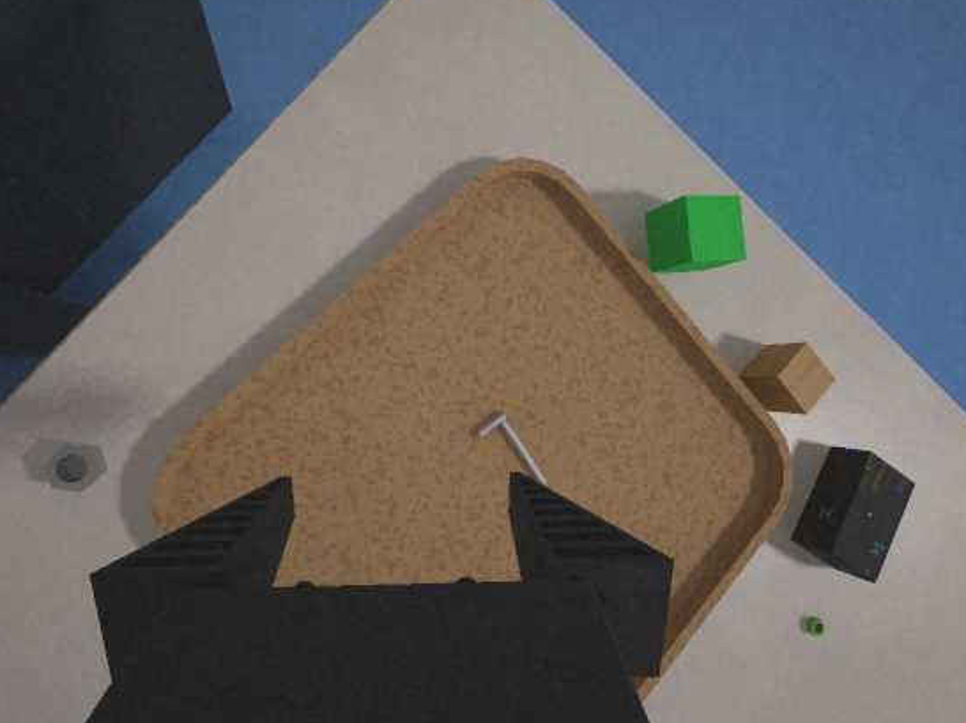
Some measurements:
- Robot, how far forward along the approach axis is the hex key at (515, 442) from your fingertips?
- 10.9 centimetres
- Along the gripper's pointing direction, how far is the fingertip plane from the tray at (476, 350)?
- 12.5 centimetres
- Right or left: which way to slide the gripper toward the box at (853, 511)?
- Right
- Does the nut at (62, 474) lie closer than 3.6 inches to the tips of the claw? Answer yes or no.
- No
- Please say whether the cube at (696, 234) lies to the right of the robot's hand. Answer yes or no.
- Yes
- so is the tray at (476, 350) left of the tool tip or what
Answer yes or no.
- No
